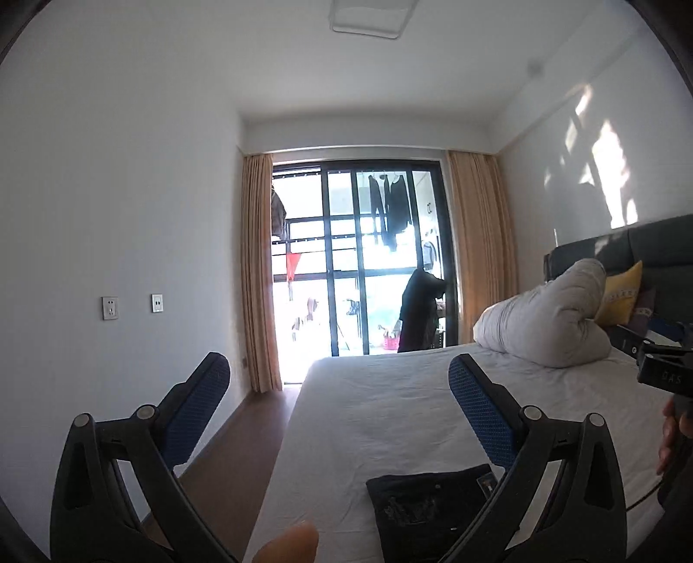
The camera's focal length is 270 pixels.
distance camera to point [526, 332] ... 41in
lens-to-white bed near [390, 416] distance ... 27in
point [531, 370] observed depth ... 32in
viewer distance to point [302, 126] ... 96in
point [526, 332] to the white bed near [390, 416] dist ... 34in
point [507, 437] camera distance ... 2in
